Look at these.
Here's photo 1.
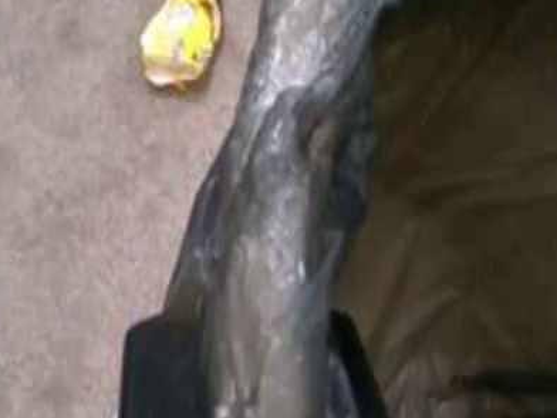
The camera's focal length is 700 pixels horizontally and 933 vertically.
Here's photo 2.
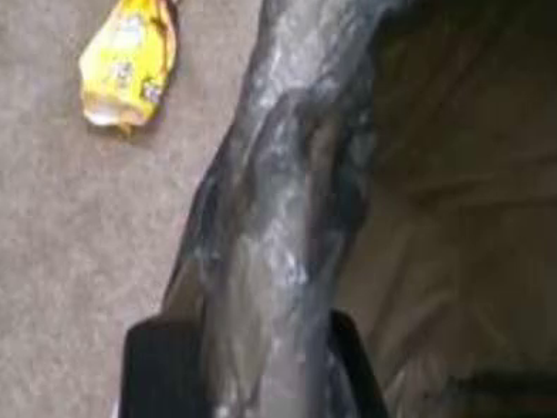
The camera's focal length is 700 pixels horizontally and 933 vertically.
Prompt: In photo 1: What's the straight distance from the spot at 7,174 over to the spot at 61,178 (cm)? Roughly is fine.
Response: 5

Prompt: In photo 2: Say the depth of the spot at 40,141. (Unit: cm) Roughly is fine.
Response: 55

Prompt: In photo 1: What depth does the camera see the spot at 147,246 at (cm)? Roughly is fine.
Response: 58

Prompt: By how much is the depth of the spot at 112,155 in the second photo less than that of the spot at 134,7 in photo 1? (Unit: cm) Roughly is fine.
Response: 20

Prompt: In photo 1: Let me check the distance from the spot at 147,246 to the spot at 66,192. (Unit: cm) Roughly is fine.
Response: 9

